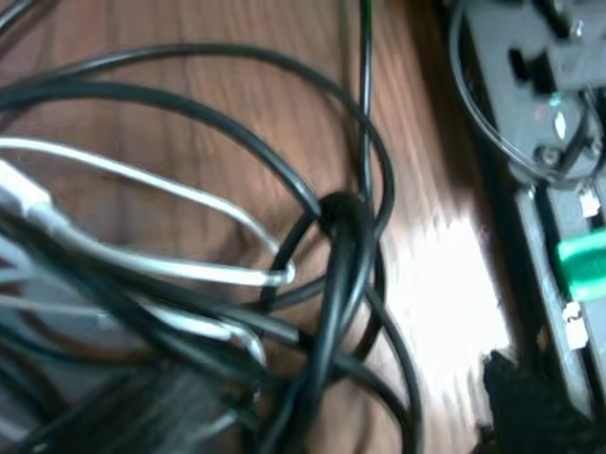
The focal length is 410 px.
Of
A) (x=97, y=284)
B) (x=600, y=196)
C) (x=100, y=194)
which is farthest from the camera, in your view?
(x=100, y=194)

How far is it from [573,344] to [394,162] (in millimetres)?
96

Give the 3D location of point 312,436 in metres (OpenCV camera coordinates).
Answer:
(0.004, 0.078, 0.151)

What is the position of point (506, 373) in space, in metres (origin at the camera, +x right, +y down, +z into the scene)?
(0.040, 0.029, 0.076)

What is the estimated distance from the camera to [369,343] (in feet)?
0.508

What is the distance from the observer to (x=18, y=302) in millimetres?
157

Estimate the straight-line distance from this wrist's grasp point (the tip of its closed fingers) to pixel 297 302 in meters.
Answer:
0.058

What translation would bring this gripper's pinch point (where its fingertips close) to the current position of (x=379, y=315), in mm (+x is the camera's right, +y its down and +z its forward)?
(19, -2, 52)

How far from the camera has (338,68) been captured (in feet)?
0.568

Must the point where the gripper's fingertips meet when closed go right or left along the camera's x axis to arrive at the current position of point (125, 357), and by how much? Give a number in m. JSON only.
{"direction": "left", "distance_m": 0.073}

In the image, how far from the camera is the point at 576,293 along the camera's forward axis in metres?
0.134

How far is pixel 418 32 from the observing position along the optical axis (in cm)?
17.6

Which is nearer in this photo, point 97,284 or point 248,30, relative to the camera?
point 97,284

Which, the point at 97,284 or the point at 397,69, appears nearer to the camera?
the point at 97,284

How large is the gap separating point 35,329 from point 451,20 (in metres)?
0.191

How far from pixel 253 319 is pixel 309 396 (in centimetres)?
2.2

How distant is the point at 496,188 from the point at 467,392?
0.081m

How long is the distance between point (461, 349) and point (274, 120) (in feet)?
0.389

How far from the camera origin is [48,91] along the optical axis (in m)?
0.158

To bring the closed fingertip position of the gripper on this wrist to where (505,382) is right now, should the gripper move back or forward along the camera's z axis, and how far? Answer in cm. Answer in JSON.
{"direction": "back", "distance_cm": 1.9}

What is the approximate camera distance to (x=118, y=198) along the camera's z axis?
164mm

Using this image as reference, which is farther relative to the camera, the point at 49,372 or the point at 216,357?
the point at 49,372

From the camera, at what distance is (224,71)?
172 millimetres

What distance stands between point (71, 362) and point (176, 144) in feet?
0.289

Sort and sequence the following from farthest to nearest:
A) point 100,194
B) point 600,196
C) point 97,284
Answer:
point 100,194 → point 600,196 → point 97,284

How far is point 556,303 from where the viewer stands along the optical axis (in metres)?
0.139

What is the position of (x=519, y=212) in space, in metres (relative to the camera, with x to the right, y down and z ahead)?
(0.080, -0.005, 0.144)
